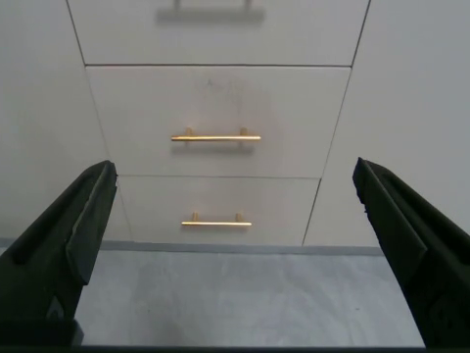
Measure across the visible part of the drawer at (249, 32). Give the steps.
Real span ≈ 41.8 cm
Endpoints: (77, 32), (359, 32)
Span in pixels = 359 - 77 = 282 px
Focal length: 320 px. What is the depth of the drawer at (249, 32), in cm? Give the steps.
Distance from the camera = focal length * real span / span in pixels = 320 * 41.8 / 282 = 47.4 cm
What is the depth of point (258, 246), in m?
0.852
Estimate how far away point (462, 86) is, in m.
0.521
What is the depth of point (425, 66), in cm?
49.9
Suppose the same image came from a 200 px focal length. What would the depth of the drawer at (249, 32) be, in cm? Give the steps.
Distance from the camera = focal length * real span / span in pixels = 200 * 41.8 / 282 = 29.6 cm
